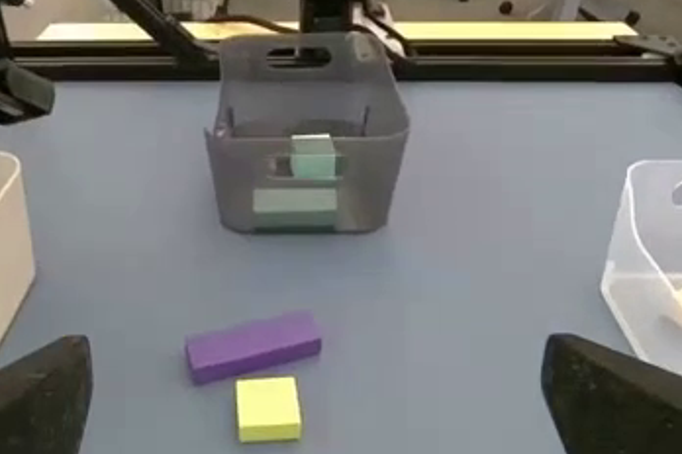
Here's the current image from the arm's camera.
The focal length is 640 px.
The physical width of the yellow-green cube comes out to 3.3 cm.
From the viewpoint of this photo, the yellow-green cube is 32.0 cm away.
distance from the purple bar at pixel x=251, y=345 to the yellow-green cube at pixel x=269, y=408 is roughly 4.4 cm
